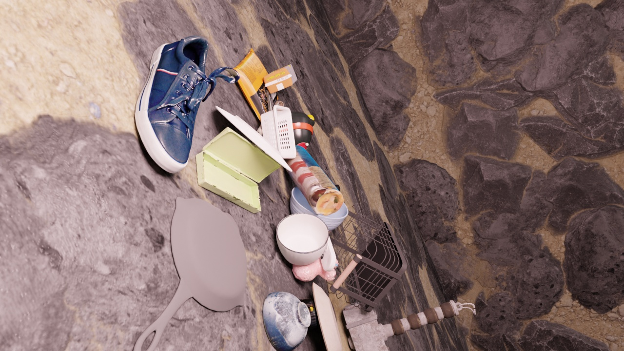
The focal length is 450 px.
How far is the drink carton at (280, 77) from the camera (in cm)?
123.4
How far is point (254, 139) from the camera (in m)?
0.939
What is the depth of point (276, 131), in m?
1.078
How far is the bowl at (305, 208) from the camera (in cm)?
112.0
